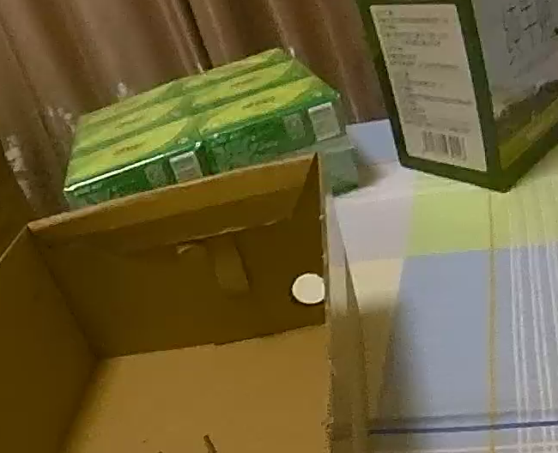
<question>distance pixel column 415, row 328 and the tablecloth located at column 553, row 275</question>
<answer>~11.2 centimetres</answer>
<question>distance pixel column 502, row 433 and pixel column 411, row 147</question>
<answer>~33.4 centimetres</answer>
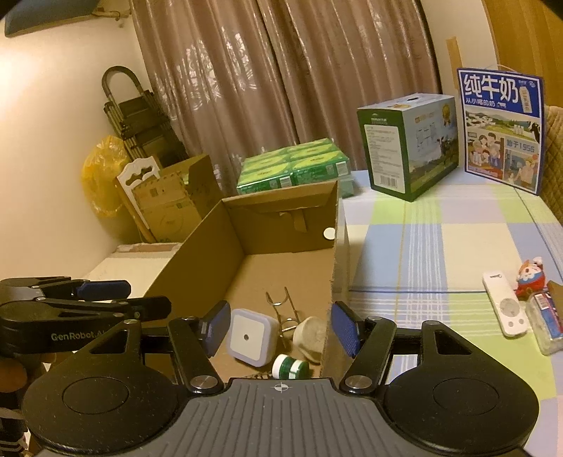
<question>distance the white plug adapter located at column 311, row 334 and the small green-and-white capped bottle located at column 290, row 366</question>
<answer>~4.8 centimetres</answer>
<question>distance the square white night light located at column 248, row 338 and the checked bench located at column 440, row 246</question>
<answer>~33.9 centimetres</answer>
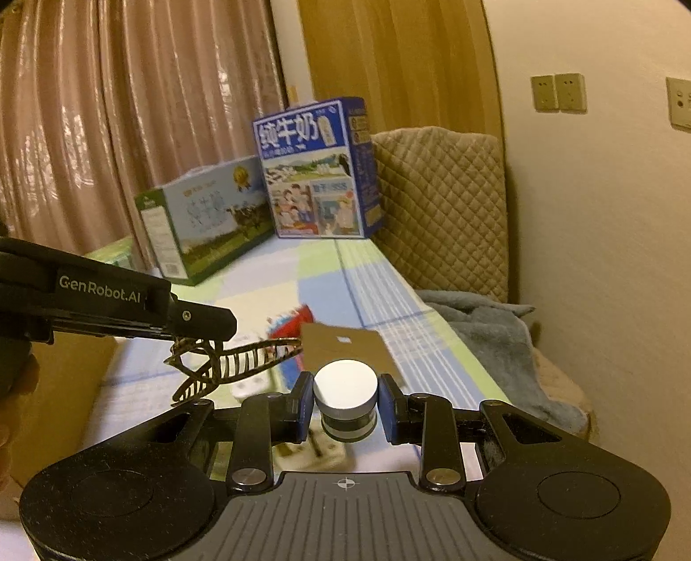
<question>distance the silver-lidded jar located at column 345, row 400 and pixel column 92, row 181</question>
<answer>~181.8 centimetres</answer>
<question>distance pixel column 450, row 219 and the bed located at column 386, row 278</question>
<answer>~38.0 centimetres</answer>
